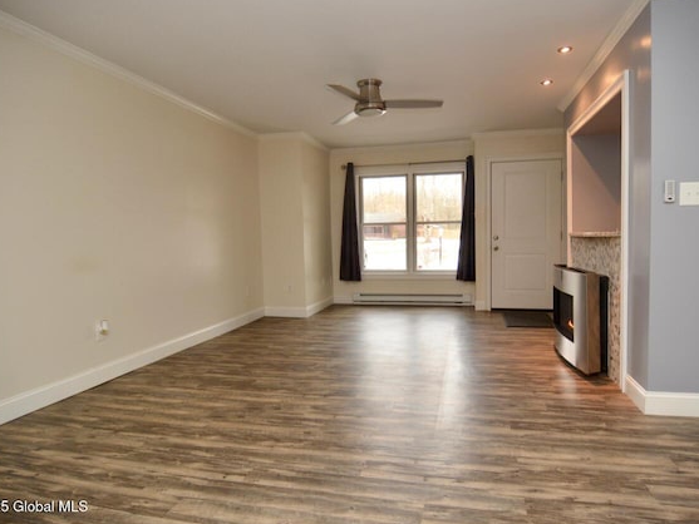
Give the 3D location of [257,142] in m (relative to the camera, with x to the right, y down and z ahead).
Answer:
(-1.25, -1.63, 5.87)

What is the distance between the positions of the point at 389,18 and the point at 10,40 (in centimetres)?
236

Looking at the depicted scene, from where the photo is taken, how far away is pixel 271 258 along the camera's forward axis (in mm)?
5935

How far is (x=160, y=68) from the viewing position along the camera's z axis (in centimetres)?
351

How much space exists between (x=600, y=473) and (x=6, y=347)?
11.0 feet

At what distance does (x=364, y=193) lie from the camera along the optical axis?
6.95m

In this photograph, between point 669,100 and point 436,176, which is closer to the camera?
point 669,100

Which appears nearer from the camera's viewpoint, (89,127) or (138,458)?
(138,458)

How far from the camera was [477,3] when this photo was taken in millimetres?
2550

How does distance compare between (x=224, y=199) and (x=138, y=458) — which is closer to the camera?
(x=138, y=458)

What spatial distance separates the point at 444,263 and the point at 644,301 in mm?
4170

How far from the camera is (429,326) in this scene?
5063mm

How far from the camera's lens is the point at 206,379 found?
133 inches

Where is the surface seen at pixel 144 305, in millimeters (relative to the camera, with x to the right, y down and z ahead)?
(-1783, 378, 3791)

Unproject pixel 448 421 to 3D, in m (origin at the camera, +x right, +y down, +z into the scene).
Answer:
(0.58, 0.93, 2.45)

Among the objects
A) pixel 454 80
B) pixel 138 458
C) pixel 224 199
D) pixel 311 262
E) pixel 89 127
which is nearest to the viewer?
pixel 138 458

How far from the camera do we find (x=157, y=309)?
3940 millimetres

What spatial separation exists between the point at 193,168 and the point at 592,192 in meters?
3.95

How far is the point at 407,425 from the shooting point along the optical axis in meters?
2.42

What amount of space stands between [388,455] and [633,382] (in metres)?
1.73

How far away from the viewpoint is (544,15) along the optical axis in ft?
8.88

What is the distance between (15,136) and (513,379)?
372cm

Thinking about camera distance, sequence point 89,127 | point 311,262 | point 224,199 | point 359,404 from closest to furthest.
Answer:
1. point 359,404
2. point 89,127
3. point 224,199
4. point 311,262
